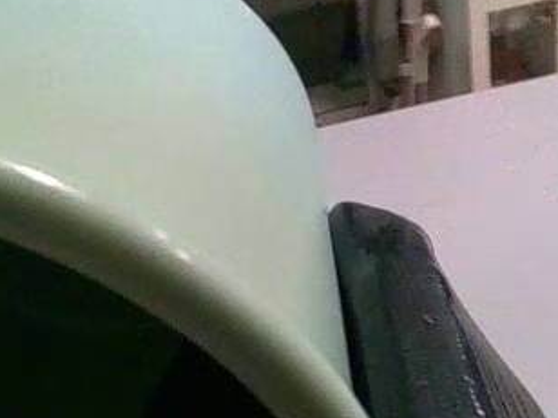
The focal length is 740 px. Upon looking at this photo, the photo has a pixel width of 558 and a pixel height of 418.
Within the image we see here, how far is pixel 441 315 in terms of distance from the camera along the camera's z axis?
63 millimetres

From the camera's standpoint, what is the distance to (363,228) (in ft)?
0.241

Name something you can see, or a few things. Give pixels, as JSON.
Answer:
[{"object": "pale green cup", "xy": [75, 120]}]

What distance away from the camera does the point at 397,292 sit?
0.064 metres

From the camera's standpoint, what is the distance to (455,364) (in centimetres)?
5.8

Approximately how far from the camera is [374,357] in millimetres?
60

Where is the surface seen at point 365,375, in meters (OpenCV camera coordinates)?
(0.007, 0.013, 0.059)

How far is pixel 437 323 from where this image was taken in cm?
6.1

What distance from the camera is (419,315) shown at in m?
0.062

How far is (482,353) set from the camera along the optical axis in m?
0.062
